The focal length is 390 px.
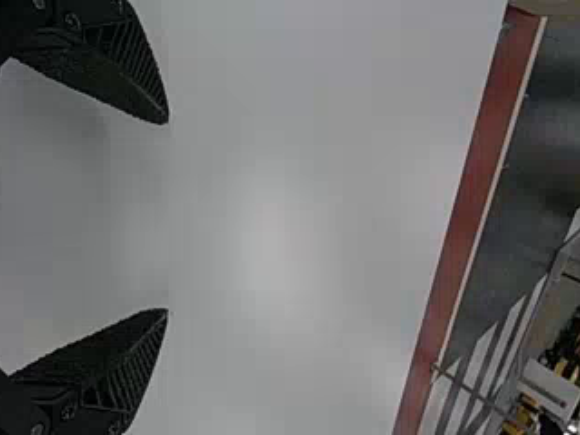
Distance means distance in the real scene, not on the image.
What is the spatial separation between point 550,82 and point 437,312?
197.8 cm

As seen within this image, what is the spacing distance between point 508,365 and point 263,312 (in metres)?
6.972

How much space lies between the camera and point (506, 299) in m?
4.355

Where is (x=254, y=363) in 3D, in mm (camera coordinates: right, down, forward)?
(-29, 123, 335)

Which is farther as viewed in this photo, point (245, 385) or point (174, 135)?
point (245, 385)

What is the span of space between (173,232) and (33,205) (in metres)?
0.072

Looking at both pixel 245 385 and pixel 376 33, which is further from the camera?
pixel 245 385

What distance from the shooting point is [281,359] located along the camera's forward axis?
1.181 feet

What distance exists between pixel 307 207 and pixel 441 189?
217mm

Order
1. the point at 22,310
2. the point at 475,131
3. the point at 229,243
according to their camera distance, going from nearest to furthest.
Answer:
the point at 22,310 → the point at 229,243 → the point at 475,131

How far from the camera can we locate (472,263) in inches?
121.84

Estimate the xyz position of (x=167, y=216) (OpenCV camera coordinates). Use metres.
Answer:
(-0.069, 0.000, 0.230)

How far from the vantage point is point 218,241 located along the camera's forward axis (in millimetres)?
261

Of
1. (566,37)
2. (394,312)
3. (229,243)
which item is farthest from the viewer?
(566,37)

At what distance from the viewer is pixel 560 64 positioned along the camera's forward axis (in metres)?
2.859

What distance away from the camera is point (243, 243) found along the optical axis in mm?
277

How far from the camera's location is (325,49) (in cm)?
25.9

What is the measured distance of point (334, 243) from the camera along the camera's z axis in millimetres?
347

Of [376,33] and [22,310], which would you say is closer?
[22,310]

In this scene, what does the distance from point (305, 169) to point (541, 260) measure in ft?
18.817

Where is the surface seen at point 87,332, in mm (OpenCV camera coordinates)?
(-111, 64, 225)

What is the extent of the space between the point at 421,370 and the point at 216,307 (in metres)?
3.410

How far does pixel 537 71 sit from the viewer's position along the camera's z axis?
258.9cm
